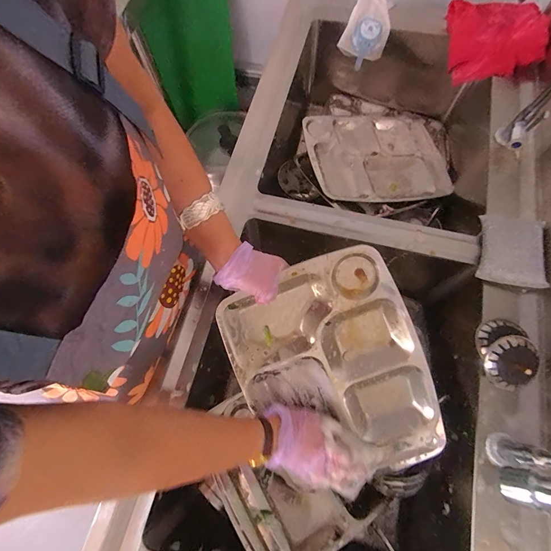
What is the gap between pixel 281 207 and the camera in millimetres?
566

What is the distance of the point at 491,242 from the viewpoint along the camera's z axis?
518 mm

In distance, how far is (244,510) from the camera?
1.457 feet

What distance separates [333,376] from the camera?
443 millimetres

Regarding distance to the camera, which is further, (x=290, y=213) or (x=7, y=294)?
(x=290, y=213)

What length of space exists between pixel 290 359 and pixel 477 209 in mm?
570

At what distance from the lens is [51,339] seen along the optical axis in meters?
0.193

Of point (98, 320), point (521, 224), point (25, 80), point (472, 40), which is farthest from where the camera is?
point (472, 40)

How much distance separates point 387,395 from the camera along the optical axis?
1.548 feet

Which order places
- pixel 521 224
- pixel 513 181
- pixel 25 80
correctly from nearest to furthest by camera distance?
1. pixel 25 80
2. pixel 521 224
3. pixel 513 181

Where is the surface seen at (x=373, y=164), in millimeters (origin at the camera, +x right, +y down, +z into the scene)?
(228, -257, 732)

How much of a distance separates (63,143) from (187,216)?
192 mm

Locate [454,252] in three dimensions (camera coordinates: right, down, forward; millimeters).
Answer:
(294, -37, 520)

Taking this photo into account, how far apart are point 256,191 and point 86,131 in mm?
398

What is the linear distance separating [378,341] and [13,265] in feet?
1.365

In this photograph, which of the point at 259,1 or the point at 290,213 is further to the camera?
the point at 259,1

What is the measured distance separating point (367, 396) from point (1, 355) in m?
0.445

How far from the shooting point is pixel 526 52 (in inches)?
25.60

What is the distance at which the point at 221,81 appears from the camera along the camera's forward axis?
104.3cm

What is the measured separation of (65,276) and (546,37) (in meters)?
0.907

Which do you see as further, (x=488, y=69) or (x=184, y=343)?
(x=488, y=69)

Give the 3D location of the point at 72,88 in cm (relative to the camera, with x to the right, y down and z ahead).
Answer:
(-12.0, -11.0, 18.6)

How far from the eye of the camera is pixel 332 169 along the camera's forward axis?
0.716 m
